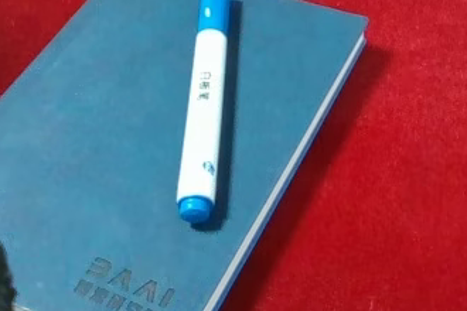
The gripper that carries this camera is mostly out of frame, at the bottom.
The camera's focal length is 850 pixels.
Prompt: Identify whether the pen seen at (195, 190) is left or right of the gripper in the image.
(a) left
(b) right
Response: a

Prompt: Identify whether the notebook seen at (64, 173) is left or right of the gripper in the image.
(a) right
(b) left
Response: b

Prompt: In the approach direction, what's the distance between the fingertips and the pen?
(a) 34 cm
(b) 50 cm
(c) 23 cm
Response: c

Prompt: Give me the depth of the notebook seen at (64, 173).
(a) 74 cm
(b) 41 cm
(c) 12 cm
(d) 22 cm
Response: b

